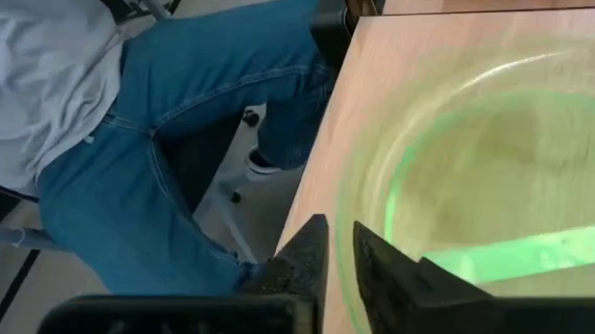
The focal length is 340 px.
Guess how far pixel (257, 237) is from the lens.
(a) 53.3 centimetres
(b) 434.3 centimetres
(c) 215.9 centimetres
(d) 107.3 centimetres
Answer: (d) 107.3 centimetres
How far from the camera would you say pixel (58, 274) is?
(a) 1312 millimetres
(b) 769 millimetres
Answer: (a) 1312 millimetres
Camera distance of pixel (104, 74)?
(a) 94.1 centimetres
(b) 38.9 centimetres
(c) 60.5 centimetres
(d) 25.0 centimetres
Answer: (c) 60.5 centimetres
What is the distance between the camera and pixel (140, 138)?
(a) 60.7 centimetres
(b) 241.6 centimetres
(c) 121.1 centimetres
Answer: (a) 60.7 centimetres
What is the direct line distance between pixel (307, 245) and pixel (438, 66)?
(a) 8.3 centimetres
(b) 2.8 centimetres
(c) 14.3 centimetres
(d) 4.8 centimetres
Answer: (c) 14.3 centimetres
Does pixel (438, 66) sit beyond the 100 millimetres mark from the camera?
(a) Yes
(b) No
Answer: (a) Yes
